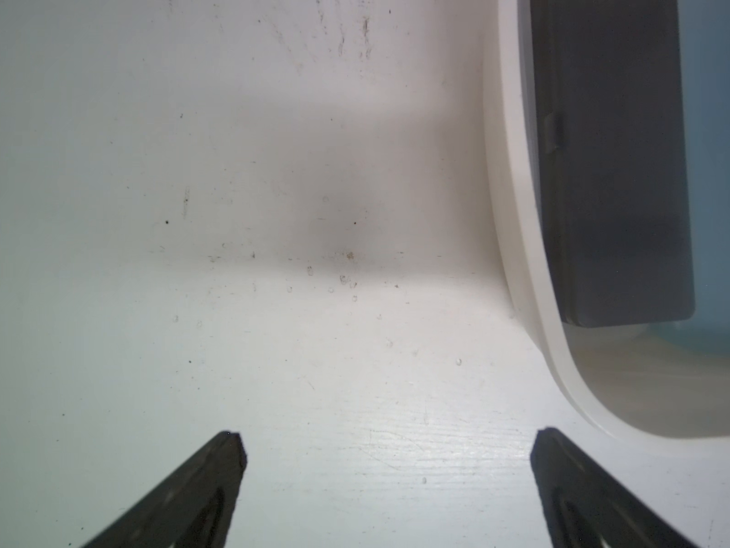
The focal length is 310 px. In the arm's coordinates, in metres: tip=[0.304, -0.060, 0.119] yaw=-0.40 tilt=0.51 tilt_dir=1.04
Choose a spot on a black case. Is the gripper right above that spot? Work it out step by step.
Black case: pixel (612, 191)
Going straight down, the gripper lands at: (379, 359)
Gap right in the picture ≈ 0.122 m
Gap up in the picture ≈ 0.092 m
Picture right, in the arm's axes = (cos(yaw), sin(yaw)) = (cos(-0.40), sin(-0.40)) = (0.921, -0.389)
Picture up, in the arm's axes = (-sin(yaw), cos(yaw)) = (0.389, 0.921)
Move = gap right * picture right + gap up * picture up = 0.122 * (0.921, -0.389) + 0.092 * (0.389, 0.921) = (0.148, 0.037) m
New position = tip + move = (0.304, -0.060) + (0.148, 0.037) = (0.452, -0.023) m
Distance to move = sqrt(0.148^2 + 0.037^2) = 0.153 m
Lined up (within 0.02 m)? 0.153 >= 0.02, so no
